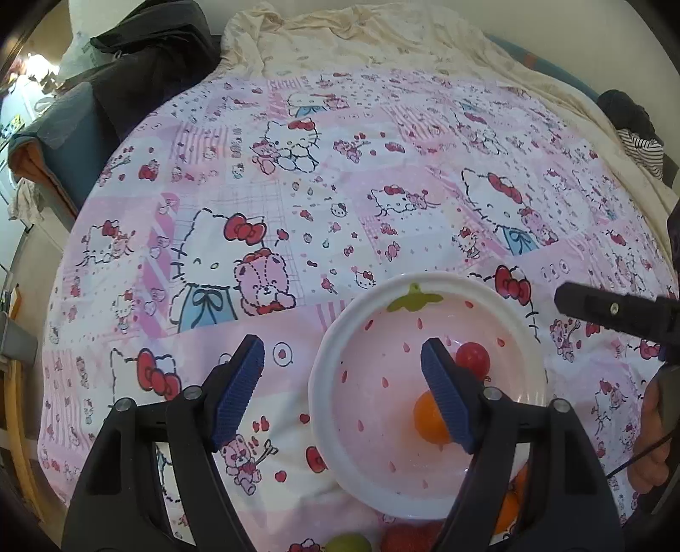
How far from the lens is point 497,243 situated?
0.774ft

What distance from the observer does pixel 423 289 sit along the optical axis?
0.21m

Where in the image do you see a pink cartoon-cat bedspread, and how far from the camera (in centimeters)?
(254, 191), 26.3 centimeters

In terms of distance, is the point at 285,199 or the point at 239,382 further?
the point at 285,199

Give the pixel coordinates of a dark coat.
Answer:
(148, 55)

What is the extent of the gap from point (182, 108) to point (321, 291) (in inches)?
14.78

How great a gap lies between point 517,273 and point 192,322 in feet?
0.96

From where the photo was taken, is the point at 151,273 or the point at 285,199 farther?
the point at 285,199

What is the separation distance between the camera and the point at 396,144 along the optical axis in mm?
330

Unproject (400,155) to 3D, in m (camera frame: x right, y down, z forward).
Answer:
(0.077, -0.156, 0.318)

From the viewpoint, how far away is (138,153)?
9.01 inches

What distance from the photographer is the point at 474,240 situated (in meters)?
0.24

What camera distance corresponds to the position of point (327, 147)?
31.7 cm

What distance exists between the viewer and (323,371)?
170mm

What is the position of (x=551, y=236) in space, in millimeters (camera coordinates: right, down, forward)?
(263, -45, 250)

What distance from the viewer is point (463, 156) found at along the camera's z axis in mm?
321

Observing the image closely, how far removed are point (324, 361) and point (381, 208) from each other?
0.17 metres

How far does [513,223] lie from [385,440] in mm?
270

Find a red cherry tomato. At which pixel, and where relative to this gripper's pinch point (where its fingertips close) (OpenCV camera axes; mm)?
(474, 358), offset (107, 34, 54)

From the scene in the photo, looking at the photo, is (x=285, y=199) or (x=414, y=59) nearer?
(x=285, y=199)

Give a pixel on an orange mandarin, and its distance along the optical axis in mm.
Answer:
[426, 418], 153 mm

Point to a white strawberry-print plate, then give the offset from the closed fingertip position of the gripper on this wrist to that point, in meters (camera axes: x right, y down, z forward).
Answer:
(316, 382), offset (-0.016, 0.038, 0.033)
